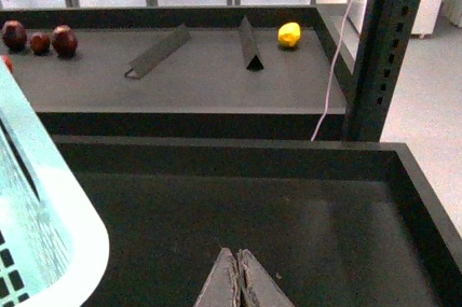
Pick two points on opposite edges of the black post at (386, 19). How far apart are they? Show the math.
Actual span ≈ 7.0 cm
Endpoints: (366, 13), (411, 27)
Span in the image = sqrt((411 - 366)^2 + (27 - 13)^2) = 47 px
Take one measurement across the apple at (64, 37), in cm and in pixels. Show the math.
Actual span ≈ 9.3 cm
Endpoints: (63, 25), (66, 57)
Span in the image = sqrt((66 - 63)^2 + (57 - 25)^2) = 32 px
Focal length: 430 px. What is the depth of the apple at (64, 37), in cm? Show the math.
Distance = focal length * actual span / span in the image = 430 * 9.3 / 32 = 125.0 cm
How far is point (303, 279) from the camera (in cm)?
60.5
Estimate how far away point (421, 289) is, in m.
0.588
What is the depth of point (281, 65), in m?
1.165
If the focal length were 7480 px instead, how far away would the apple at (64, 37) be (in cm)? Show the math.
Distance = focal length * actual span / span in the image = 7480 * 9.3 / 32 = 2173.9 cm
